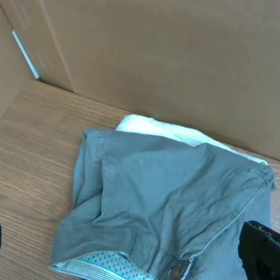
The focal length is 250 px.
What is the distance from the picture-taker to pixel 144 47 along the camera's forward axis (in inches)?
14.09

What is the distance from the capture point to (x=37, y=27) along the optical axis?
1.342 ft

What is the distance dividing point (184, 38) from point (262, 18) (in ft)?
0.29

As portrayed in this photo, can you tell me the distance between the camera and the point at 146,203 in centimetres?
38.1

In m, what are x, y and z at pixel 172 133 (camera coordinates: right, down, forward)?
(0.056, -0.011, 0.446)

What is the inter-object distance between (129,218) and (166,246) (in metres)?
0.06

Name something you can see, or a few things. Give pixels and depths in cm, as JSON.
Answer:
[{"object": "back wall", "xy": [183, 62], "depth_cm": 36.1}]

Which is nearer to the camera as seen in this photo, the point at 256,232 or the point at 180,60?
the point at 256,232

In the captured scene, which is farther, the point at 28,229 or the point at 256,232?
the point at 28,229

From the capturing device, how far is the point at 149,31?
33.1 centimetres

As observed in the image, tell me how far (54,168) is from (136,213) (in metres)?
0.20

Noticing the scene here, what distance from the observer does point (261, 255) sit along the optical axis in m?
0.08

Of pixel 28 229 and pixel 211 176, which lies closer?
pixel 211 176

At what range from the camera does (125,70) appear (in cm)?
41.8

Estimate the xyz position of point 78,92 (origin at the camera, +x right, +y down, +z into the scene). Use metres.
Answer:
(-0.133, -0.102, 0.541)

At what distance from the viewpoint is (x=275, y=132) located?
42.7 cm

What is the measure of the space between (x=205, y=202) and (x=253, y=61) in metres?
0.19

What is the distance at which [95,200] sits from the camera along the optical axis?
0.35m
